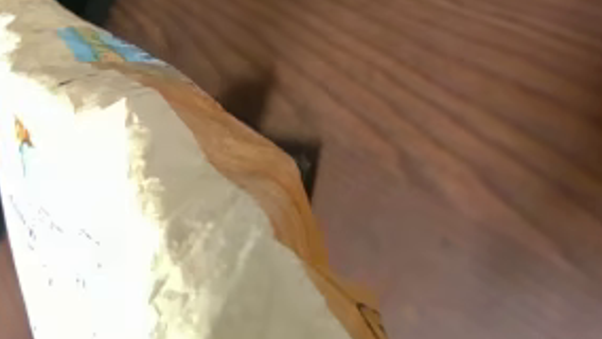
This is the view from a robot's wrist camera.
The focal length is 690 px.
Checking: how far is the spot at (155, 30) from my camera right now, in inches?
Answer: 21.5 inches.
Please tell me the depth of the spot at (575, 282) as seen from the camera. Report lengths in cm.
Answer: 29.2 centimeters.
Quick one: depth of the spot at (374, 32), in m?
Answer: 0.394 meters.
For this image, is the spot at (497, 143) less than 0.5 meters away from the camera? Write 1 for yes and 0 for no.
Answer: 1
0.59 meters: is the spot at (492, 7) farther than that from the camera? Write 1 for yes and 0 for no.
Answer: 0
